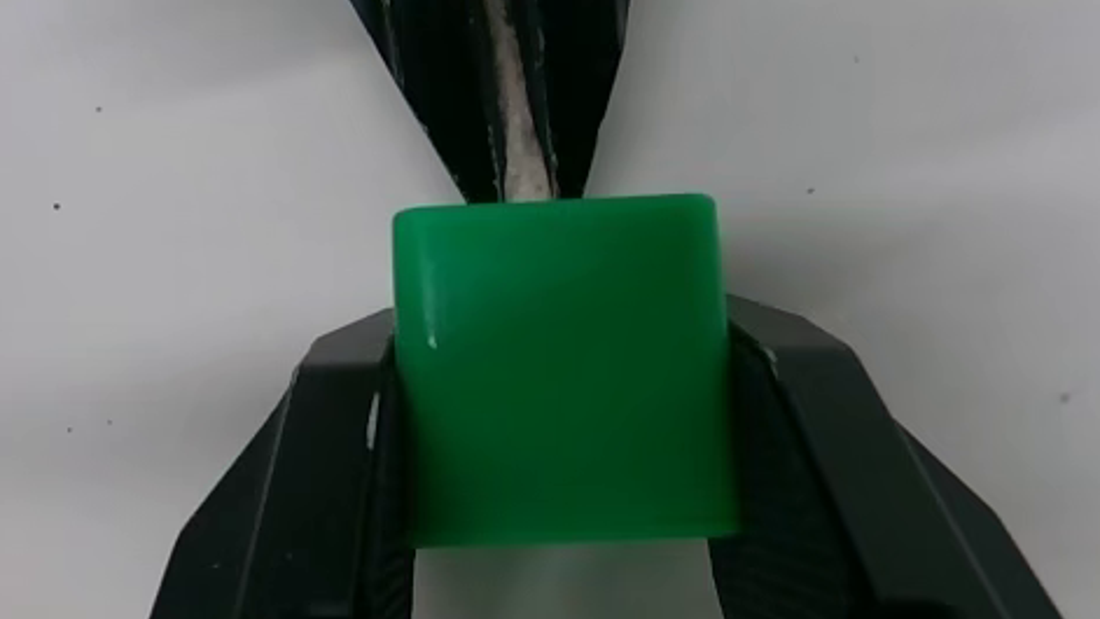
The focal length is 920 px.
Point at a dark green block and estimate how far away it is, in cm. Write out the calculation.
Position in the image: (566, 370)
Endpoints: (556, 201), (571, 542)
Size in pixels = sqrt((571 - 556)^2 + (542 - 201)^2) = 341 px
True size: about 2.9 cm
Depth = focal length * true size / size in pixels = 920 * 2.9 / 341 = 7.8 cm
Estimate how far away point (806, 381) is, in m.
0.071
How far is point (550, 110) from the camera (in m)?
0.092
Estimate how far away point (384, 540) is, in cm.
6.5
